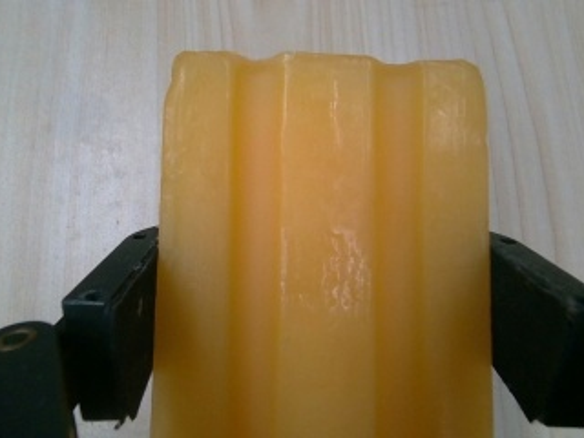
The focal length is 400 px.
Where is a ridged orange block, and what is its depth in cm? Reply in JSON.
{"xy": [323, 294], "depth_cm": 7.5}
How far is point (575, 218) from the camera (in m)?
0.18
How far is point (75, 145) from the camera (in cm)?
18.5
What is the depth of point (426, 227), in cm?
7.8
